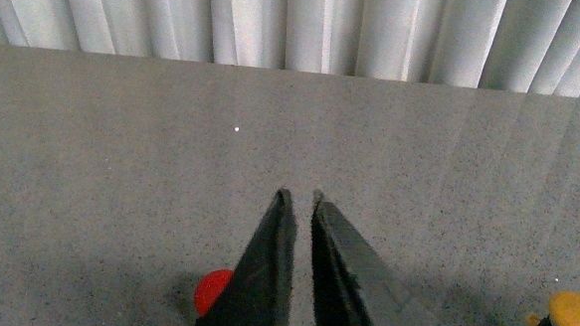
Question: According to the camera on the gripper, do we move up or down to point at the red button at <210, 286>? Return JSON.
Answer: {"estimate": "down"}

Question: Compute the x-y correction (tool frame, no approach) needed to point the gripper at the yellow button at <564, 305>. (in meters) Return JSON. Count right and down as positive.
Answer: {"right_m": 0.194, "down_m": 0.172}

Question: Is the red button at <210, 286> on the left or right of the gripper as seen in the photo? Return JSON.
Answer: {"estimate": "left"}

Question: Report the distance the yellow button at <564, 305> lies ahead of the fingertips along the gripper's heading. (in meters) Return JSON.
Answer: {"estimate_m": 0.088}

